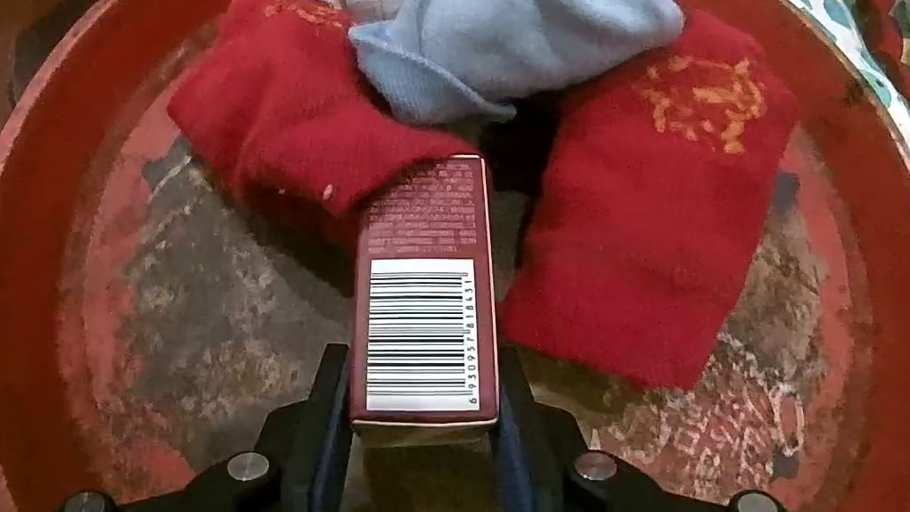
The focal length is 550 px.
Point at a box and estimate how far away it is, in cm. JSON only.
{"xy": [427, 293], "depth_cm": 11.1}
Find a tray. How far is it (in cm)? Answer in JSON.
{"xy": [62, 187], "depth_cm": 15.9}
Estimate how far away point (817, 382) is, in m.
0.145
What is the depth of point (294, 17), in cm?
14.2
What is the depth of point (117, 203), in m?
0.169
